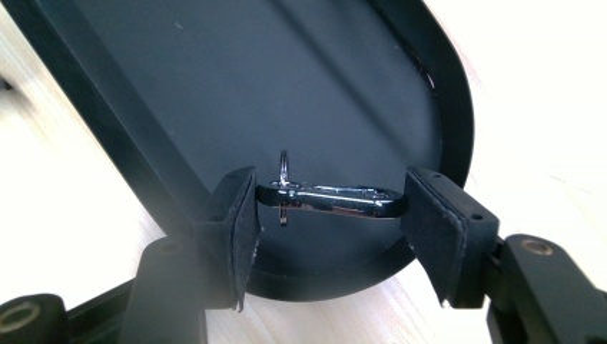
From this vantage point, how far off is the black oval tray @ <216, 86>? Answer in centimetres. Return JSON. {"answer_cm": 16.6}
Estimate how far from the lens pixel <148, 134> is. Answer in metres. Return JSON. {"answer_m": 0.165}
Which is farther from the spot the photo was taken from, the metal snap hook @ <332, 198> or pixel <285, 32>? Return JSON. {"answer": "pixel <285, 32>"}
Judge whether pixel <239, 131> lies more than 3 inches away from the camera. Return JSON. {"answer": true}
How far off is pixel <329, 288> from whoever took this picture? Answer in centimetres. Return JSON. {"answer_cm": 14.5}
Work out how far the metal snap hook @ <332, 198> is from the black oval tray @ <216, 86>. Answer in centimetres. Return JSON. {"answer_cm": 10.5}
